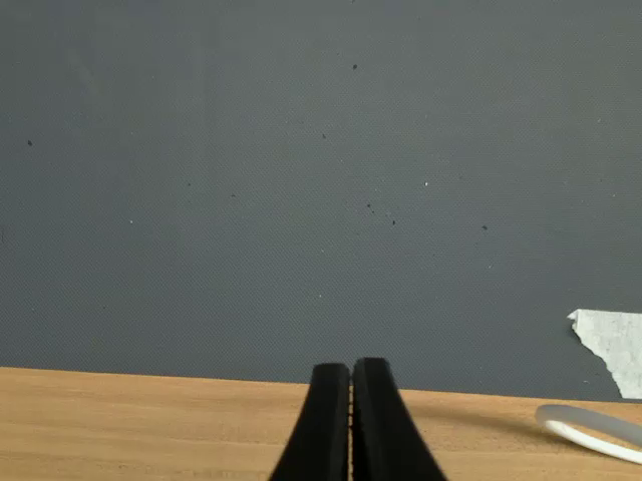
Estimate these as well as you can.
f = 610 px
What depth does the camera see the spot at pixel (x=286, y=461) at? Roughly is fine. About 8cm from the camera.
